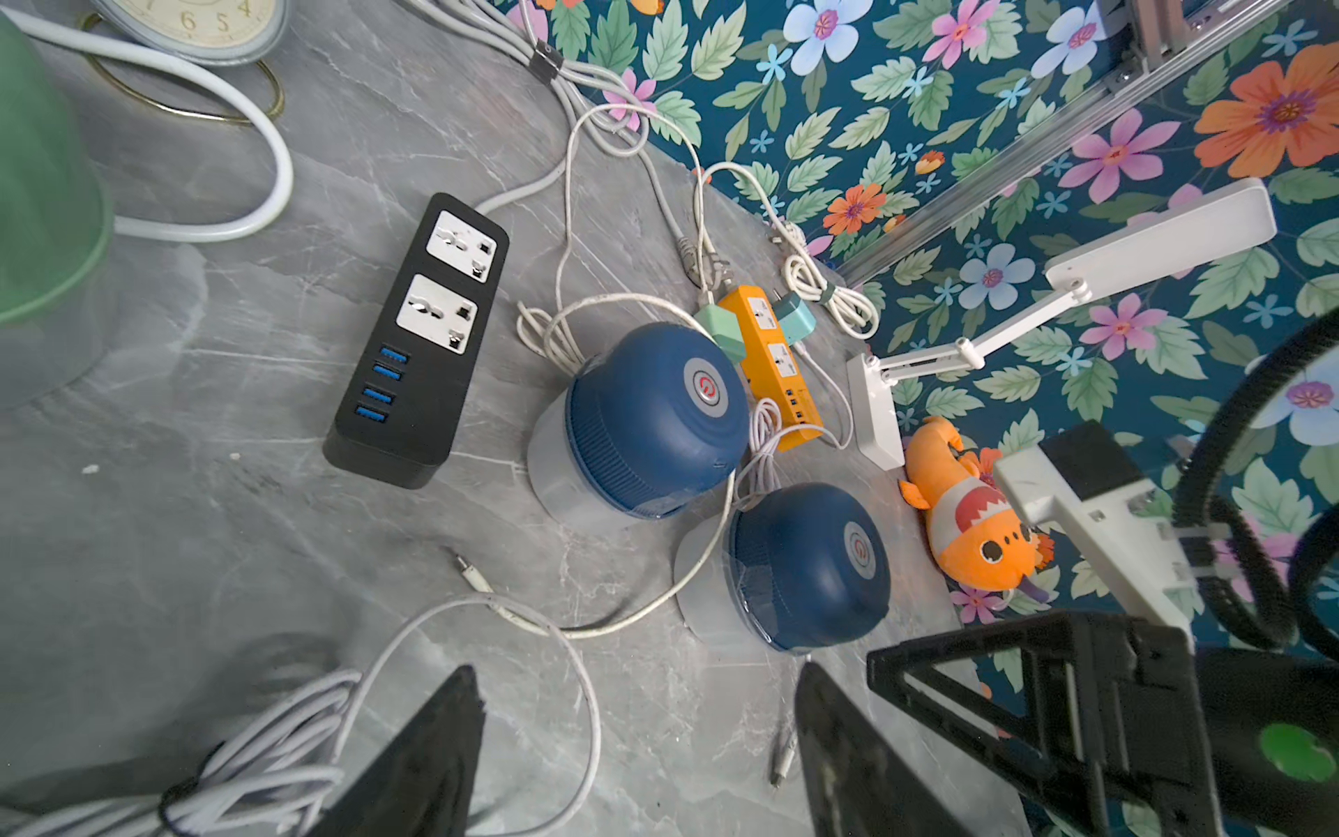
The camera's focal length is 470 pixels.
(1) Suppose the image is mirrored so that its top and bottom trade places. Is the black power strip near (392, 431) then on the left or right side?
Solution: left
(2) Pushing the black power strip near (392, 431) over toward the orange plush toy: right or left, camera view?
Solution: right
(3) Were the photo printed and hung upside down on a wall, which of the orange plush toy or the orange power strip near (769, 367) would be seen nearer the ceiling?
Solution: the orange plush toy
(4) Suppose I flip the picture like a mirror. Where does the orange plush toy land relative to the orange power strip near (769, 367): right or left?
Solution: left
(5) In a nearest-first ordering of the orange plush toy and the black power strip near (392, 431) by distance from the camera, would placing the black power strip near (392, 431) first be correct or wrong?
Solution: correct
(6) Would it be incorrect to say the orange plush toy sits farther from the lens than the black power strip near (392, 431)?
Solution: no
